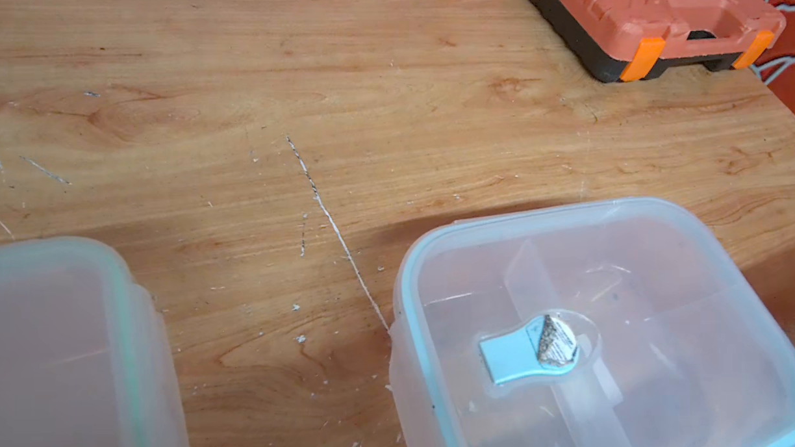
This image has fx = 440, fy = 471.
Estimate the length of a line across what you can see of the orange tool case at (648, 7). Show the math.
Physical span ≈ 28.4 cm
Edges: (530, 1), (782, 14)
Span in pixels = √((782 − 530)² + (14 − 1)²) = 252 px
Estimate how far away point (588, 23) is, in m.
0.42
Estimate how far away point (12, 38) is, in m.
0.29
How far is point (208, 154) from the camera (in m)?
0.28
